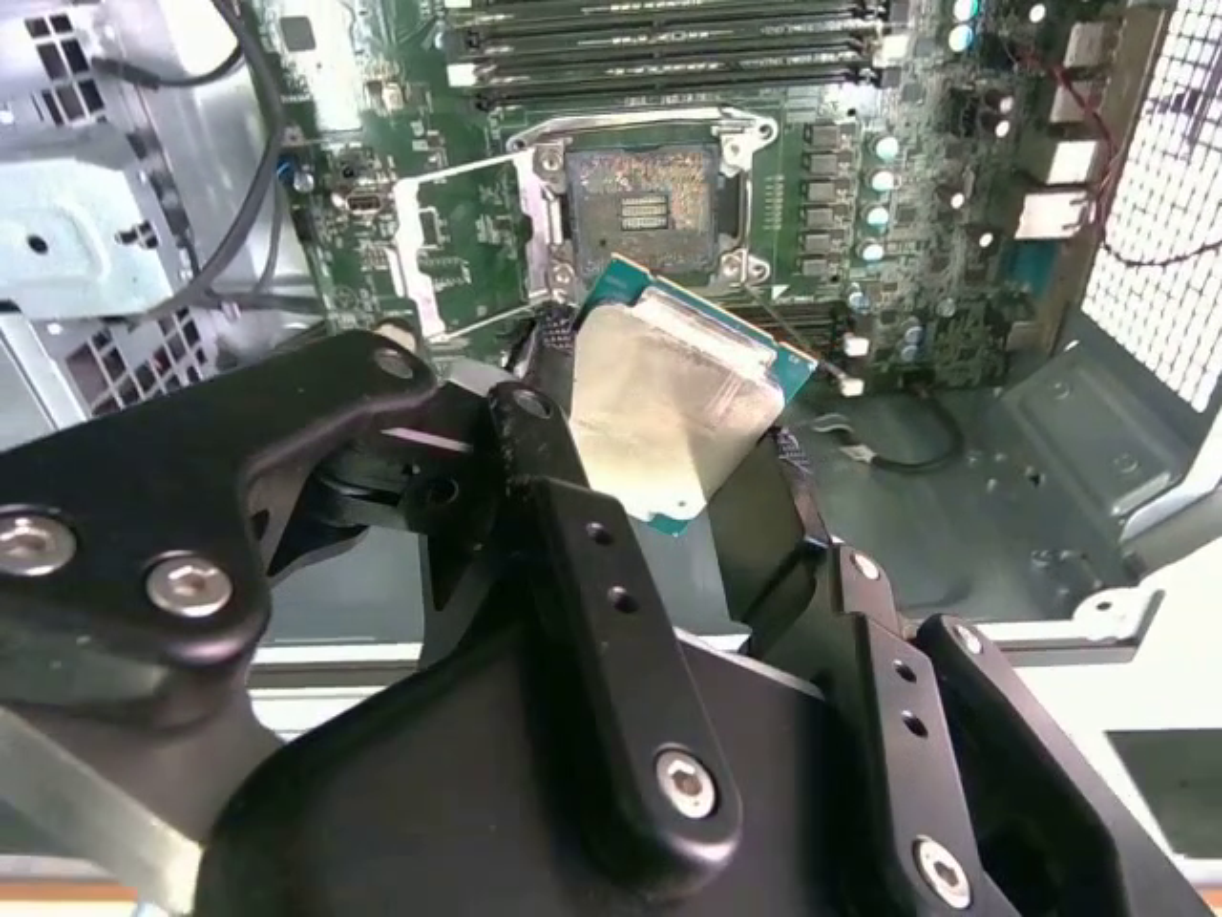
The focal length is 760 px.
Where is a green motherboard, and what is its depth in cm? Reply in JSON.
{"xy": [829, 167], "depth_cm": 28.7}
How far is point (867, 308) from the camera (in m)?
0.322
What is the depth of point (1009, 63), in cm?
26.7
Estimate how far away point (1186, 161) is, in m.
0.226
